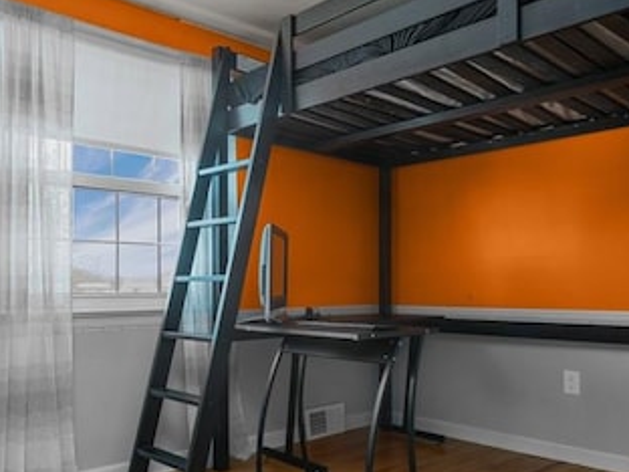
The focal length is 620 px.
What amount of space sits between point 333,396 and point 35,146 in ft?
7.62

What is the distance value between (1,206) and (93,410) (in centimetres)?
101

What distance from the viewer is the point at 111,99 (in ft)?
9.69

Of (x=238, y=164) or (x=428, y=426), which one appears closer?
(x=238, y=164)

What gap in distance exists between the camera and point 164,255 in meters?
3.16

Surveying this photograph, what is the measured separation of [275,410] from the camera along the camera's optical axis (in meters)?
3.61

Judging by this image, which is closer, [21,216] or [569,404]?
[21,216]

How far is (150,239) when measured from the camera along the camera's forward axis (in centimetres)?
312

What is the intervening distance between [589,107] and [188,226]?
2019mm

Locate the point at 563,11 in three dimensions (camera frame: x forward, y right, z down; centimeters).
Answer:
(203, 74, -67)

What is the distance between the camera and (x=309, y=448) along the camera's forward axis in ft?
11.5

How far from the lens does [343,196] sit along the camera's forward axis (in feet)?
13.5

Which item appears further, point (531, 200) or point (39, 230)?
point (531, 200)

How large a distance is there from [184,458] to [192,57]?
6.54 feet

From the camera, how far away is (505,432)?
365 centimetres

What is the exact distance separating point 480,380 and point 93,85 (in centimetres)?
273

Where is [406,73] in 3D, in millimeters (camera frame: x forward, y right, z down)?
(2386, 324, -584)

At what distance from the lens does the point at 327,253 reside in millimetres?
3977

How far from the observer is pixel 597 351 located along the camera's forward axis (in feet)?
11.1

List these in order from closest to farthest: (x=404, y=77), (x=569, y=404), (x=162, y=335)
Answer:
1. (x=404, y=77)
2. (x=162, y=335)
3. (x=569, y=404)

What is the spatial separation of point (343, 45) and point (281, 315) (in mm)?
1279

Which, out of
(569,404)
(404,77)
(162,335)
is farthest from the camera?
(569,404)

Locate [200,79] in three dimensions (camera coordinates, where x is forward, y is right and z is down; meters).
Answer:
(3.24, -0.60, -0.80)
